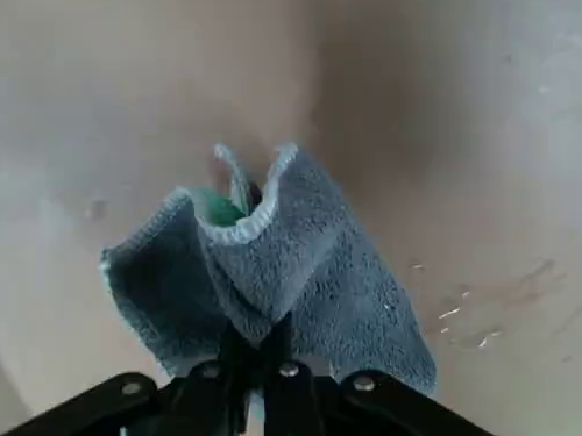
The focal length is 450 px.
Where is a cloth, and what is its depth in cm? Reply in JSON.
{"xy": [196, 271], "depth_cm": 17.2}
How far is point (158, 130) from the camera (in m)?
0.26
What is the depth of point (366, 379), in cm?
10.3
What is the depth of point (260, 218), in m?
0.16
